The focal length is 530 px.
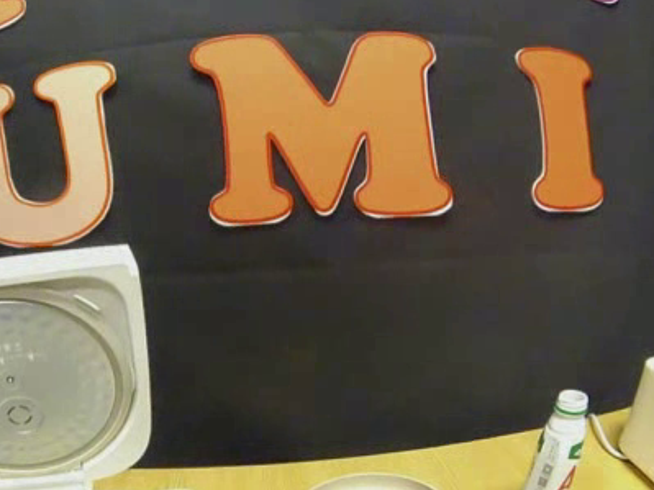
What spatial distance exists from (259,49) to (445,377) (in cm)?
61.5

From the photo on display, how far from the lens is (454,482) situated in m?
0.68

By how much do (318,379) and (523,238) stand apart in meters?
0.40

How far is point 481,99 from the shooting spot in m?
0.75

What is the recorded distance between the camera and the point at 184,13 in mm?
713

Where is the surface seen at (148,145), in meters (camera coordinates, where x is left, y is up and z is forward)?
(0.254, 0.172, 0.731)

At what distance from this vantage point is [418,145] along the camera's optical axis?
0.75m

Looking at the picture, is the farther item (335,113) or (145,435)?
(335,113)

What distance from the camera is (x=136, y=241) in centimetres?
74.7

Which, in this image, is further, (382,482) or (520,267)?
(520,267)

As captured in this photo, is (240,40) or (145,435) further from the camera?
(240,40)

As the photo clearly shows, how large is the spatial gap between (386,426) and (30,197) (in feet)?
2.33

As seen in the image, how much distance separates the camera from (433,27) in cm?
73.5

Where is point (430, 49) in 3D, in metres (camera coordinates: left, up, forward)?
(-0.181, 0.324, 0.738)

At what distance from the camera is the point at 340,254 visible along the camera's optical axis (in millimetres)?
764

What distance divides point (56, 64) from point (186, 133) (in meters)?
0.25

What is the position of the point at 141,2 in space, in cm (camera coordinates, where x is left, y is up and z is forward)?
(24.4, 43.7, 70.5)

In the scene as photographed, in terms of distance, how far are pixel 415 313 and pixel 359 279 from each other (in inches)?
4.12

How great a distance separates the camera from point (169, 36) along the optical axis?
71.4 cm

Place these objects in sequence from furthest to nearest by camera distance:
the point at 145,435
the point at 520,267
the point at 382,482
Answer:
1. the point at 520,267
2. the point at 382,482
3. the point at 145,435

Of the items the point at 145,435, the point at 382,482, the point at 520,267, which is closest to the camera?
the point at 145,435

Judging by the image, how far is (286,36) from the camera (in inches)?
28.58

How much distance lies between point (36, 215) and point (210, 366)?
39.2 cm
